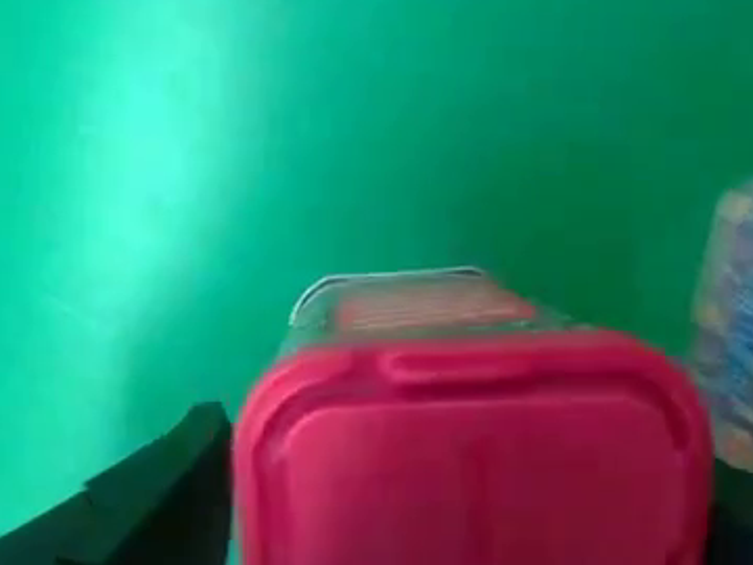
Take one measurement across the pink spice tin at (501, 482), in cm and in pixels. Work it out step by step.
Real span ≈ 4.8 cm
Edge pixels: (235, 482), (712, 482)
Span in pixels = 712 − 235 = 477 px
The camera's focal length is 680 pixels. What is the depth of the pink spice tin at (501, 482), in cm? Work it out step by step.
Distance = focal length × real span ÷ span in pixels = 680 × 4.8 ÷ 477 = 6.8 cm
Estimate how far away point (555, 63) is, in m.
0.14
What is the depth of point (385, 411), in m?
0.07
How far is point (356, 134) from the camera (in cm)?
14.3
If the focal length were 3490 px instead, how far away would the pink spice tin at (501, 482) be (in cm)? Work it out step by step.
Distance = focal length × real span ÷ span in pixels = 3490 × 4.8 ÷ 477 = 35.1 cm
